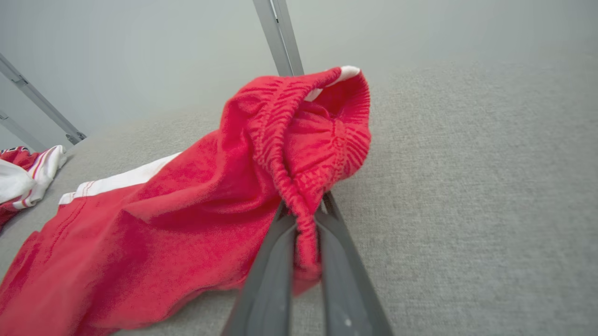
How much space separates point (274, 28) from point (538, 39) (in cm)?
59.3

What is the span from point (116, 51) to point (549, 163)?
94.3 centimetres

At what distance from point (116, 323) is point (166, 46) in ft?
2.322

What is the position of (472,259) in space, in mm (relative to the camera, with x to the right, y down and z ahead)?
(89, 48, 116)

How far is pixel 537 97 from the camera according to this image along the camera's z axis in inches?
7.21

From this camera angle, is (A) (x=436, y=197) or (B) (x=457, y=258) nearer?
(B) (x=457, y=258)

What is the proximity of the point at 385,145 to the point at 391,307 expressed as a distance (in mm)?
117

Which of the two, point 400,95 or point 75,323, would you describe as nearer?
point 75,323

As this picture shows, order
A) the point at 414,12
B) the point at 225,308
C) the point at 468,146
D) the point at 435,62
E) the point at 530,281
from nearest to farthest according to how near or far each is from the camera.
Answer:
the point at 530,281
the point at 225,308
the point at 468,146
the point at 435,62
the point at 414,12

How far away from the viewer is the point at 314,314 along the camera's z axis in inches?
4.70

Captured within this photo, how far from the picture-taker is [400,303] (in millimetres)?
112

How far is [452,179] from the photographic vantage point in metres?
0.150

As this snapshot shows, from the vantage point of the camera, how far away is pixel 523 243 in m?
0.114

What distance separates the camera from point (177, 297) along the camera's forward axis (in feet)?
0.427

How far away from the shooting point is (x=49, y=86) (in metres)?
0.799

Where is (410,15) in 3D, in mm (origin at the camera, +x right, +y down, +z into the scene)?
(244, -332, 492)

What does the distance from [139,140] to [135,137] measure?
23 millimetres

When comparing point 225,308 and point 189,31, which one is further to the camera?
point 189,31

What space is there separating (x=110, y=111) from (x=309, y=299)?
41.46 inches

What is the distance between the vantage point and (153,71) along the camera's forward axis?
2.285 feet

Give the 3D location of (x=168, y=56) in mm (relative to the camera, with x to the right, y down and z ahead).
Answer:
(-375, -321, 653)

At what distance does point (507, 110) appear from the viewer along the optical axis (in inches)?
7.11

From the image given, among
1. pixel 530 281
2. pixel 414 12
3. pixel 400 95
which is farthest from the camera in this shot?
pixel 414 12
